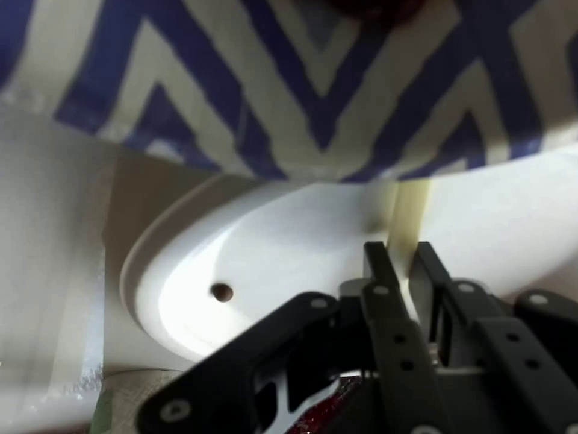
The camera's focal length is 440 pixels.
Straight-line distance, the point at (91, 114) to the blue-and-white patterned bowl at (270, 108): 3.0 cm.
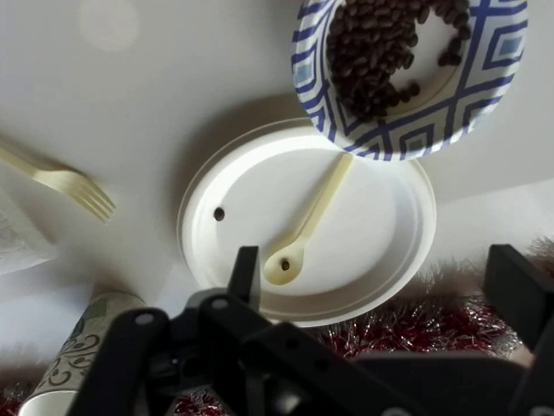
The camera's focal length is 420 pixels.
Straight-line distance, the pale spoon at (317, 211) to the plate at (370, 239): 6.4 cm.
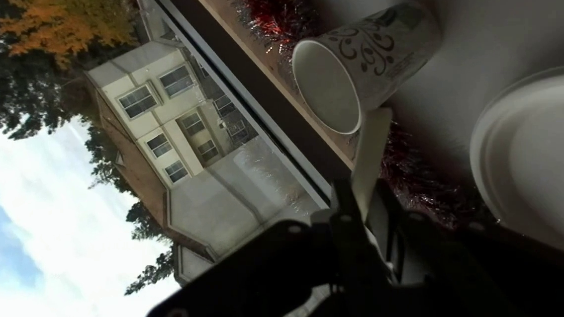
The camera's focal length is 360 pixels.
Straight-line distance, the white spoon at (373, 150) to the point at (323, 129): 41.3 cm.
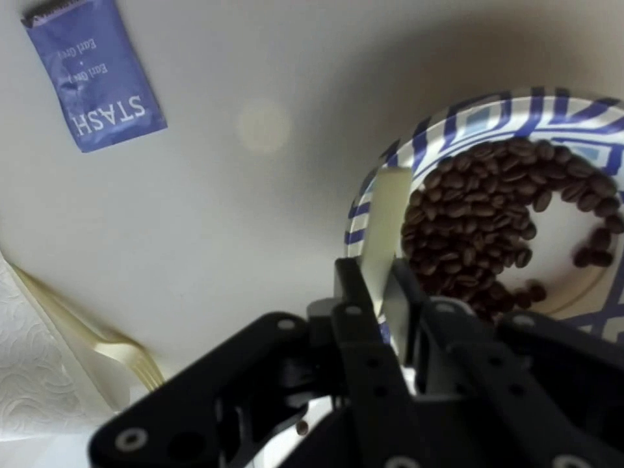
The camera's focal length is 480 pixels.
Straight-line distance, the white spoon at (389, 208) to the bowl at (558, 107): 8.6 cm.
